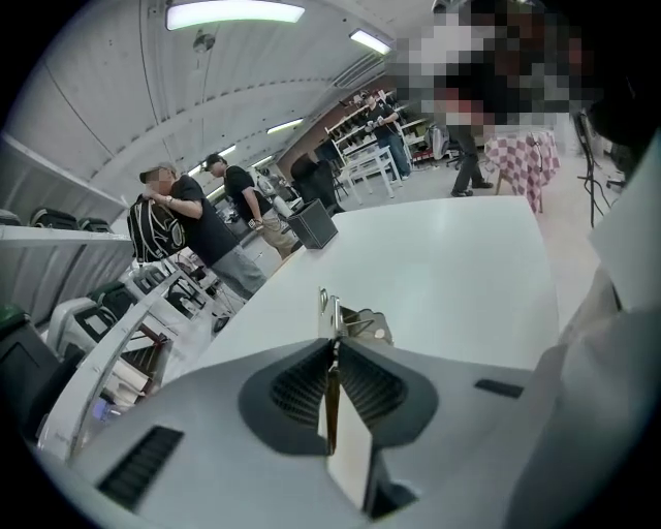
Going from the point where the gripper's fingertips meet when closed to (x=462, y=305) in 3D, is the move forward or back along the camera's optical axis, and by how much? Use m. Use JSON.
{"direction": "forward", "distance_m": 0.041}

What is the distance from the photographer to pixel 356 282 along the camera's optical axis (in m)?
0.277

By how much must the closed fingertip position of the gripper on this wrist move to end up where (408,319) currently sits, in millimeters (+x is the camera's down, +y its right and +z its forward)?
(16, 90, 69)

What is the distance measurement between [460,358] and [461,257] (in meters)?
0.147

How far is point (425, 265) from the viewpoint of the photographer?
0.224m

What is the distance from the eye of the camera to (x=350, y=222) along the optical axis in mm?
480

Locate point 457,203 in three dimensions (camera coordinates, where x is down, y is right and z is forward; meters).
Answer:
(-0.140, 0.285, 0.282)

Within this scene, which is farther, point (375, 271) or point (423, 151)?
point (423, 151)

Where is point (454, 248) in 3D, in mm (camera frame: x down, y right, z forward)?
(-27, 200, 212)

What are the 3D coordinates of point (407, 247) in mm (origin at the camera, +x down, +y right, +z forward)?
(-33, 144, 274)

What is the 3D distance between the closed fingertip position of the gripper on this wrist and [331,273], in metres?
0.231

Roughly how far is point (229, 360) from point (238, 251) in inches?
35.42

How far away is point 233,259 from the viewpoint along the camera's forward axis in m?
0.987

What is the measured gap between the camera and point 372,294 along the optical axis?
239 mm

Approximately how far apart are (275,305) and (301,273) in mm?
105

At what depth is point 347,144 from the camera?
3745 millimetres

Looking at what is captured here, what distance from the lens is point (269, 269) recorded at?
103.52 inches

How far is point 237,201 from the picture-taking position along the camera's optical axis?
1396 millimetres

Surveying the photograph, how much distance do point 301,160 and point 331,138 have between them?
3.818m

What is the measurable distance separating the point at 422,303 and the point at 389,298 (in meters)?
0.048

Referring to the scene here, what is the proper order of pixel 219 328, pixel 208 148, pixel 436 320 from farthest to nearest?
pixel 208 148
pixel 219 328
pixel 436 320

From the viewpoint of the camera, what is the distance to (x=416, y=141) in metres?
2.756

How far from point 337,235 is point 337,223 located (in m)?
0.086

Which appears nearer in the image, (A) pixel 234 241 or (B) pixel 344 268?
(B) pixel 344 268

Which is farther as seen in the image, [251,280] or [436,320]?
[251,280]

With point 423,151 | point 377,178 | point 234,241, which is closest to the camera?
point 234,241

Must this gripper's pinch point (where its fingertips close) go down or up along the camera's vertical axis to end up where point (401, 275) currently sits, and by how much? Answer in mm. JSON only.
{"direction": "up", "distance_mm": 37}
